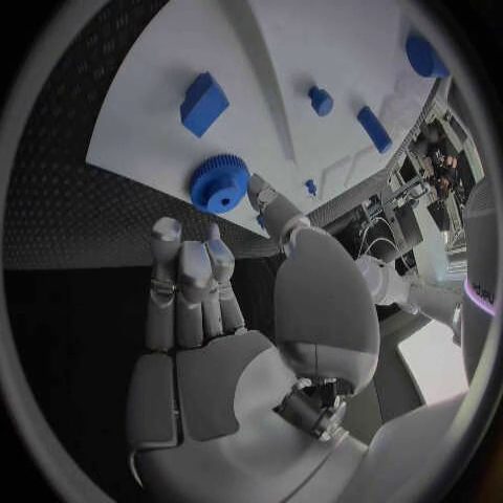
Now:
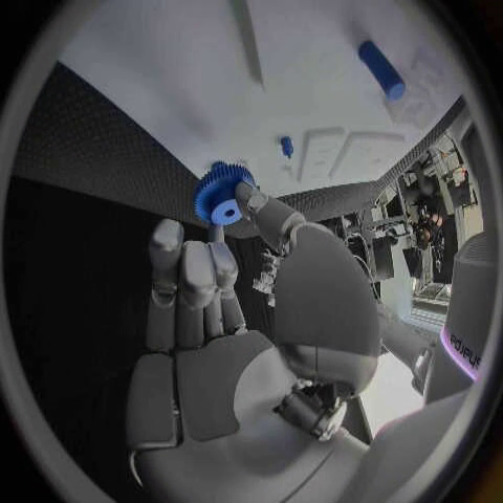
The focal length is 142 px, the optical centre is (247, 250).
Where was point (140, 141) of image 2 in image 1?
[200, 218]
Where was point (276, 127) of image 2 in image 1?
[300, 176]
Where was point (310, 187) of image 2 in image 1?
[329, 198]
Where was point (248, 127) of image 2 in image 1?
[282, 184]
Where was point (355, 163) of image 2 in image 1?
[363, 169]
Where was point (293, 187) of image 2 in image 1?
[316, 204]
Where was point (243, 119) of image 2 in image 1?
[279, 182]
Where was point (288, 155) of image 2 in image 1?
[313, 193]
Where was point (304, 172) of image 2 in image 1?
[324, 193]
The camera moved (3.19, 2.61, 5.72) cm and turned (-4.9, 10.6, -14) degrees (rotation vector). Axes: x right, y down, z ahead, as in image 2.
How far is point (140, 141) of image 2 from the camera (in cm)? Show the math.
In image 1: (200, 218)
Lens distortion: too large to triangulate
Estimated depth ≈ 11.0 cm
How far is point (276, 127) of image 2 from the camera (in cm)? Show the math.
In image 1: (300, 176)
Lens distortion: too large to triangulate
Estimated depth ≈ 13.2 cm
